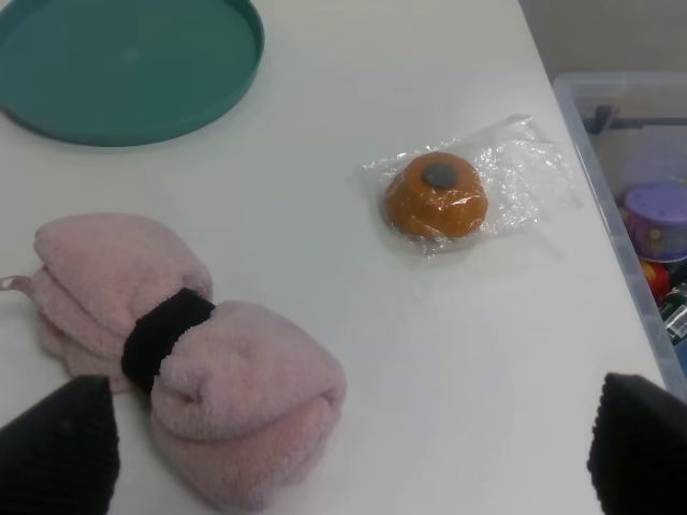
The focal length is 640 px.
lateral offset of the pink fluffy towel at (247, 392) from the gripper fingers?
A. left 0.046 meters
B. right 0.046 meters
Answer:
A. left 0.046 meters
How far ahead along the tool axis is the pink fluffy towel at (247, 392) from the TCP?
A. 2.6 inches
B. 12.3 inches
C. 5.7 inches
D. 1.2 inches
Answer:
C. 5.7 inches
